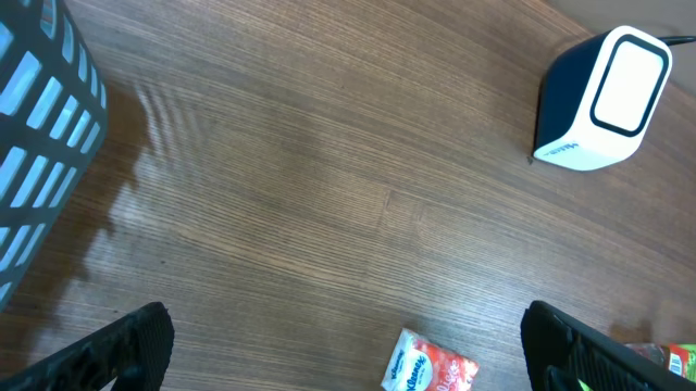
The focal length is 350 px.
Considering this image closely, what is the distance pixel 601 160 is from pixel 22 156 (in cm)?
45.9

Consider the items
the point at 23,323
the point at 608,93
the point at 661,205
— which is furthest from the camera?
the point at 661,205

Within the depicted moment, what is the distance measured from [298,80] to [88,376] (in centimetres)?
28.7

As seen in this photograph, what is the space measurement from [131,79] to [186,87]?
0.041m

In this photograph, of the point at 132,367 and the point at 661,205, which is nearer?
the point at 132,367

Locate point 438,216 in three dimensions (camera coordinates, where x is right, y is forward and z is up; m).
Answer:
(0.087, 0.346, -0.020)

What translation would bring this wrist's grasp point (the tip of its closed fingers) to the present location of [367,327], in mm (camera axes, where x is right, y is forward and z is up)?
(16, 218, -83)

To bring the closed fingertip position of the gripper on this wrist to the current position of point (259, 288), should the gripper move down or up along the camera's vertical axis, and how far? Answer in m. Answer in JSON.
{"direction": "down", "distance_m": 0.042}

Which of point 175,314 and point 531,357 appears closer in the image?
point 531,357

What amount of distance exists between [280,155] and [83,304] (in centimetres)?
18.2

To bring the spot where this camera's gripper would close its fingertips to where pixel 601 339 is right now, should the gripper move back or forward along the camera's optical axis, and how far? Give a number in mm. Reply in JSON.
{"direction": "back", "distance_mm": 24}

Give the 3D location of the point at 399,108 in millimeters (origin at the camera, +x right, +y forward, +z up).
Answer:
(49, 345, 87)

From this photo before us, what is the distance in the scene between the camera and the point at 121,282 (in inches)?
10.27

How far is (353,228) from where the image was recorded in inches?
12.55

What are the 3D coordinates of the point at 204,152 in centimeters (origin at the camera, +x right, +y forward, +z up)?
(-11.8, 28.7, 3.6)

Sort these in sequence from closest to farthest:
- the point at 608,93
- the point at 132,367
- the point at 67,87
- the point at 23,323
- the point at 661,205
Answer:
1. the point at 132,367
2. the point at 67,87
3. the point at 23,323
4. the point at 608,93
5. the point at 661,205

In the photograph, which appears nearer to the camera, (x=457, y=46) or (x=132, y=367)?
(x=132, y=367)

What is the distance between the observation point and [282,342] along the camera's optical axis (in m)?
0.291

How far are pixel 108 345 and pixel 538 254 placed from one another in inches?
15.70

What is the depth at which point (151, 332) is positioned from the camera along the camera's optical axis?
86 mm

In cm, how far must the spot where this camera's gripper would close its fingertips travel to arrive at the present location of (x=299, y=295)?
21.4

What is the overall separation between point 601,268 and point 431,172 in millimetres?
243

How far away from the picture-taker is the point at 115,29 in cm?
27.7

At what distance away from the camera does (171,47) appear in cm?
28.7

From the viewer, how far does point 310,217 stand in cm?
30.8

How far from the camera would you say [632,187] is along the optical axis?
0.430 m

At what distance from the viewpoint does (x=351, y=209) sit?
320 mm
